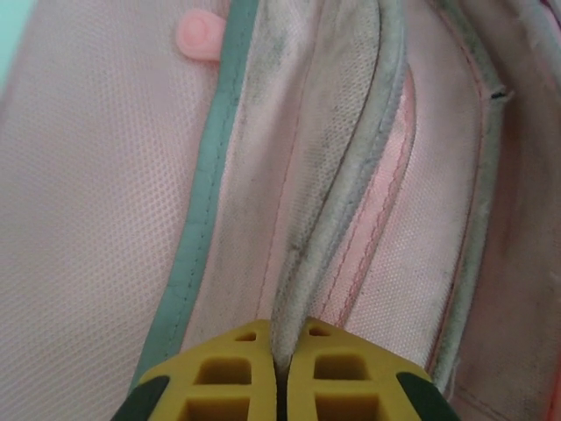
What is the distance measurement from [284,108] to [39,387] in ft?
0.368

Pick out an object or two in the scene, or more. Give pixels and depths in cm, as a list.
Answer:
- pink fabric (105, 220): 10.9 cm

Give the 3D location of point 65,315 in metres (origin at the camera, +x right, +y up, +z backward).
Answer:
(-0.065, -0.033, -0.103)

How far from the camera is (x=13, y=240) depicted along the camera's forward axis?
0.105 metres

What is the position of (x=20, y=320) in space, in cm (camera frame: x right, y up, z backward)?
(-7.7, -3.3, -10.1)

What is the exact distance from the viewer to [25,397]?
0.098 meters

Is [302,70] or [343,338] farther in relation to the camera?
[302,70]

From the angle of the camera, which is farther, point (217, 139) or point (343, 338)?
point (217, 139)

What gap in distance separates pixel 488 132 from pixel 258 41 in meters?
0.095

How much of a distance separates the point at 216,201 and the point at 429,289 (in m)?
0.084

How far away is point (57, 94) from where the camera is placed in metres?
0.112

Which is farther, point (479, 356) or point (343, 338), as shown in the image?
point (479, 356)

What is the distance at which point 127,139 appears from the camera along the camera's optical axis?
112 mm

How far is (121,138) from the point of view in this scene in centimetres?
11.2

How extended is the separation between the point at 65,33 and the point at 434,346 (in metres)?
0.170

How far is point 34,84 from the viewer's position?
110mm

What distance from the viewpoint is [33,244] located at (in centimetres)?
10.5

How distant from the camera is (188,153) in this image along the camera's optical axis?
11.3 centimetres
